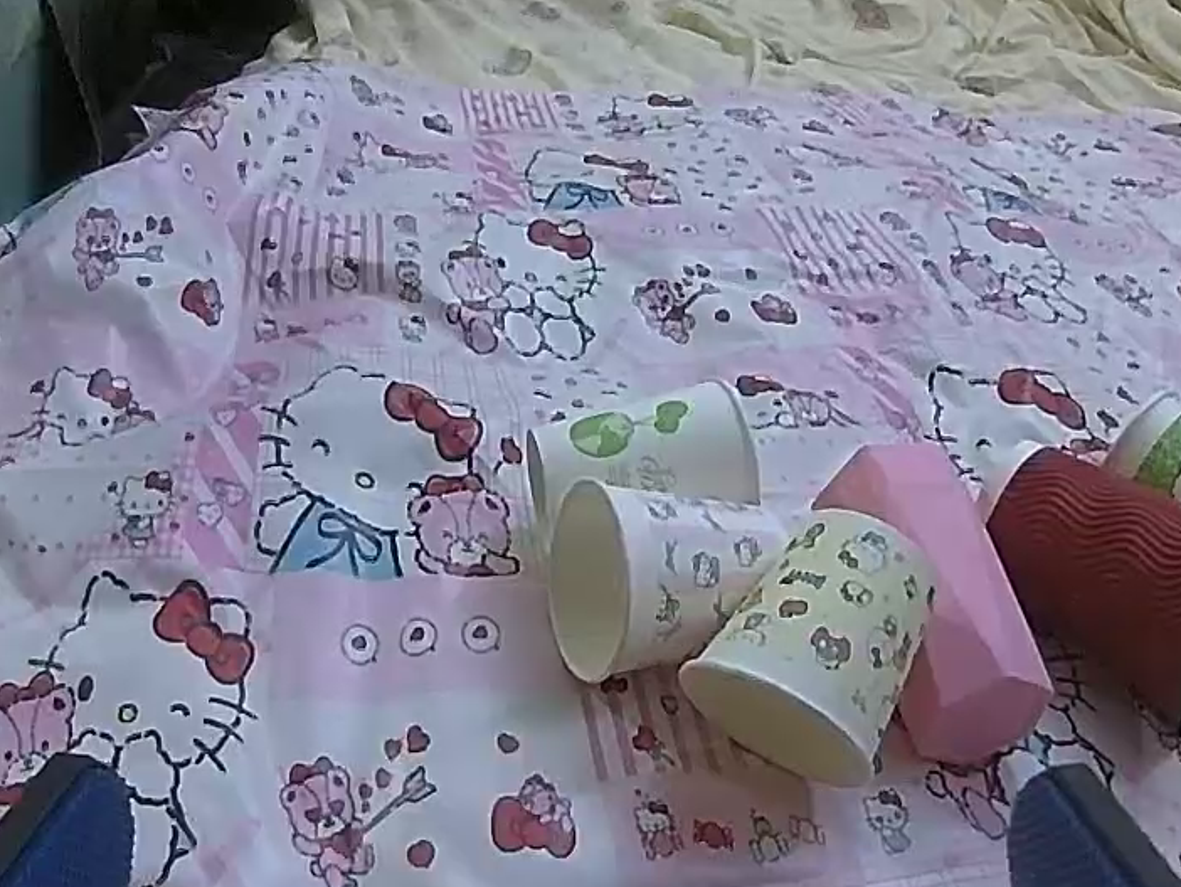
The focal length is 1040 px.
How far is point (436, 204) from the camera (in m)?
0.656
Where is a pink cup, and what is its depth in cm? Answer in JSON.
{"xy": [973, 632], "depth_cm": 33.3}
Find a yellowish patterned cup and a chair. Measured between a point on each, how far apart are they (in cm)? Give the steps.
Yellowish patterned cup: pixel (823, 647), depth ≈ 29.8 cm
Chair: pixel (24, 66), depth ≈ 52.7 cm
Offset across the image ≈ 49.7 cm
Depth offset = 52.7 − 29.8 = 22.9 cm
Straight-line distance = √(offset across the image² + depth offset²) = √(49.7² + 22.9²) = 54.7 cm
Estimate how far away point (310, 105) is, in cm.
69.3
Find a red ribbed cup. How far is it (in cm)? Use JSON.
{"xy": [1143, 600], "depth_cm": 34.8}
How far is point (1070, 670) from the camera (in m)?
0.390
